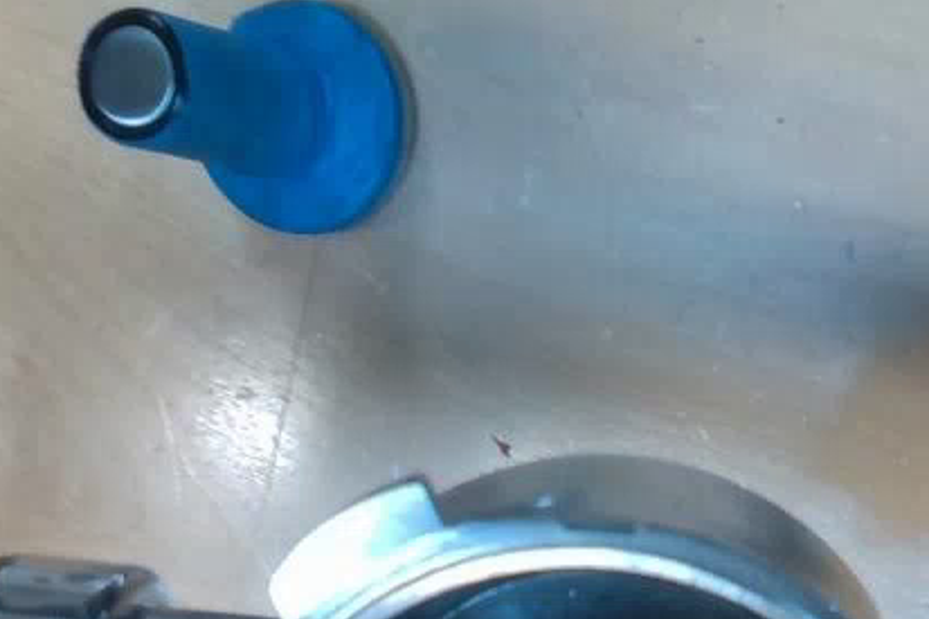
So how far away from us is the blue tamper in this picture in centimetres? Digits only.
27.7
I need the width of the blue tamper. (Unit: centimetres) Digits only.
4.4
